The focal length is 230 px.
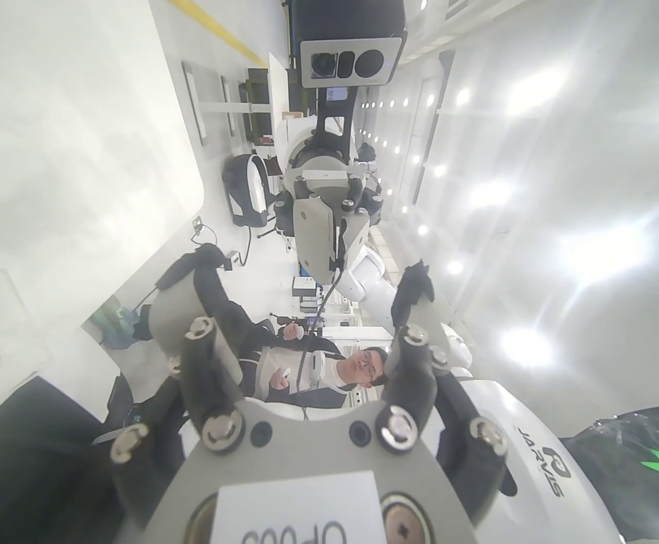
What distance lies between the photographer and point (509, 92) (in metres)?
3.68

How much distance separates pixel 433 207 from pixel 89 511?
239.27 inches

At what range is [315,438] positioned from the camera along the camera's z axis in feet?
0.20

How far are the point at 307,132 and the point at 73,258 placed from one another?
300 millimetres

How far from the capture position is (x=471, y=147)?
170.35 inches

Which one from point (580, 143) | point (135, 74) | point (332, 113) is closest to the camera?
point (332, 113)

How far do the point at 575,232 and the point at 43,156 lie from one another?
4.54 m

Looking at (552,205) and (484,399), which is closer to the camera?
(484,399)

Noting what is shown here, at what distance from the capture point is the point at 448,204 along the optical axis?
15.977 feet

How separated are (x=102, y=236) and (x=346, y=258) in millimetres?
331

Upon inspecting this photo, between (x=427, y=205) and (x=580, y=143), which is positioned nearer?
(x=580, y=143)

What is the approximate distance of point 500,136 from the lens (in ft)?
12.55

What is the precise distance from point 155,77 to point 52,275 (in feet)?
1.18

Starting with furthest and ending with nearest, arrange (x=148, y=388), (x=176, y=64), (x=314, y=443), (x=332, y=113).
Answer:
(x=176, y=64) > (x=148, y=388) > (x=332, y=113) > (x=314, y=443)

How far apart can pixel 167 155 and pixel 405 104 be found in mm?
7365

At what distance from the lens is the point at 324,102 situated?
19.7cm

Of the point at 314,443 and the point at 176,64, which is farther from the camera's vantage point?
the point at 176,64

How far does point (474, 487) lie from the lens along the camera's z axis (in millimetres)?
65

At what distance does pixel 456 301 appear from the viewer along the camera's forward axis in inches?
186.17

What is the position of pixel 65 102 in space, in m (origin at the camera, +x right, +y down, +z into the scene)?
(-0.274, -0.182, 0.250)

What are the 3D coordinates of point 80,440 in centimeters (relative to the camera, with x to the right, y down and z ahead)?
(-54.3, 39.0, 52.7)

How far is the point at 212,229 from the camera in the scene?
76.31 inches

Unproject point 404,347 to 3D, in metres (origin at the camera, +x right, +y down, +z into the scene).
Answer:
(0.032, 0.028, 0.084)
